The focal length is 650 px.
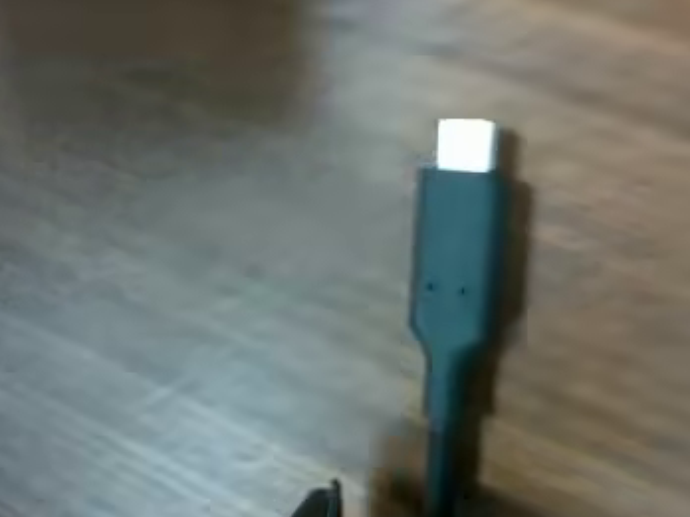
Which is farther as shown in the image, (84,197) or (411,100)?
(84,197)

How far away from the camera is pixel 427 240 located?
0.084m

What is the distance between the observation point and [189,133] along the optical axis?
106 millimetres

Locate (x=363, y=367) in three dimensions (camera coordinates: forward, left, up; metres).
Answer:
(0.099, -0.003, -0.017)

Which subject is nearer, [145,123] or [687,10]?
[687,10]

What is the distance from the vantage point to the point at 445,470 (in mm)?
91

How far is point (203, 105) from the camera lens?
0.343 feet

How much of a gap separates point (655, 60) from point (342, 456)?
0.073 metres

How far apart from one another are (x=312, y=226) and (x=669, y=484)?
0.063 m

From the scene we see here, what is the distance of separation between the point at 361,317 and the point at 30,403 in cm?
7.1

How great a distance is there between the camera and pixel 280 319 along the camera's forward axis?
0.103 m

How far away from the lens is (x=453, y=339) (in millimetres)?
84

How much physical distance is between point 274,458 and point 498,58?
0.235 feet

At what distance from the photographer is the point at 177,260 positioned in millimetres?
110

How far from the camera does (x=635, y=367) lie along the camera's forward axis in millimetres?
84

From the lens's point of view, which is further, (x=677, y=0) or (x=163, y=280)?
(x=163, y=280)

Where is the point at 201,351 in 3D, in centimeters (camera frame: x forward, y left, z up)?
(11.0, 2.4, -1.6)

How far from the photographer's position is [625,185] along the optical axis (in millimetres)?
82

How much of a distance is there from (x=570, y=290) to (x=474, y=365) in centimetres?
1.7

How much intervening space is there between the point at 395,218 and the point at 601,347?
1.35 inches

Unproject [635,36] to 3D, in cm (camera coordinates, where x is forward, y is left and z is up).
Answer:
(8.0, -3.7, 2.8)
